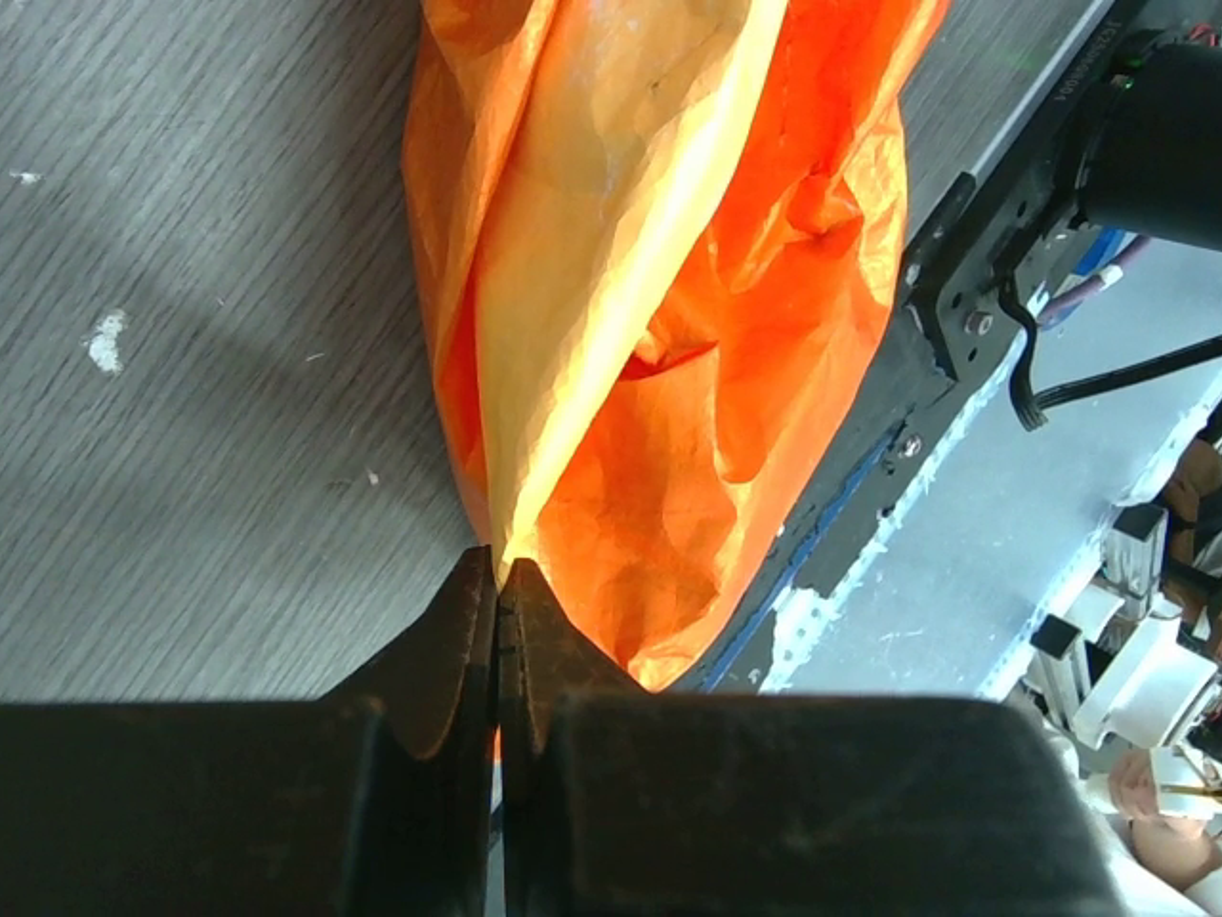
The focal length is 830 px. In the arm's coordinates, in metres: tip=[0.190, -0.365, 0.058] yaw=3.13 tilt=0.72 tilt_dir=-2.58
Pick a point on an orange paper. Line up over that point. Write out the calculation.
Orange paper: at (657, 163)
Spot straight below the gripper: (373, 467)
Gap right in the image ≈ 0.013 m
Gap up in the image ≈ 0.070 m
Image right, in the arm's axes = (cos(yaw), sin(yaw)) = (cos(3.13), sin(3.13)) = (-1.000, 0.012)
Image up, in the arm's axes = (-sin(yaw), cos(yaw)) = (-0.012, -1.000)
Move = gap right * image right + gap up * image up = 0.013 * (-1.000, 0.012) + 0.070 * (-0.012, -1.000) = (-0.014, -0.070) m
Target = tip + move = (0.190, -0.365) + (-0.014, -0.070) = (0.176, -0.435) m
Length of the move = sqrt((-0.014)^2 + (-0.070)^2) = 0.071 m
Already lined up (within 0.02 m)? 0.071 >= 0.02, so no
